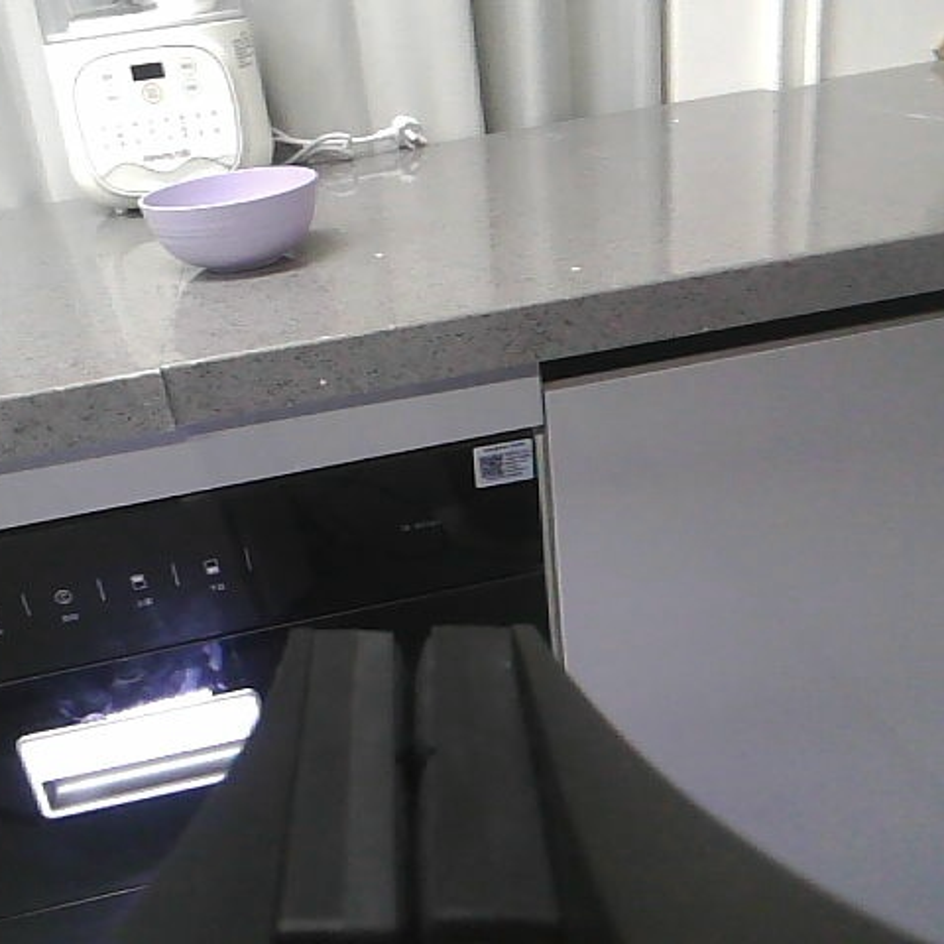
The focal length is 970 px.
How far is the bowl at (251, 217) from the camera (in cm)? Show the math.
Actual span ≈ 11.8 cm
Edge pixels: (155, 237), (313, 205)
Span in pixels = √((313 − 155)² + (237 − 205)²) = 161 px
Depth = focal length × actual span ÷ span in pixels = 970 × 11.8 ÷ 161 = 71.1 cm
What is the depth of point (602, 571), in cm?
68.2
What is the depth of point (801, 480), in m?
0.679
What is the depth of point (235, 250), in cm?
70.7
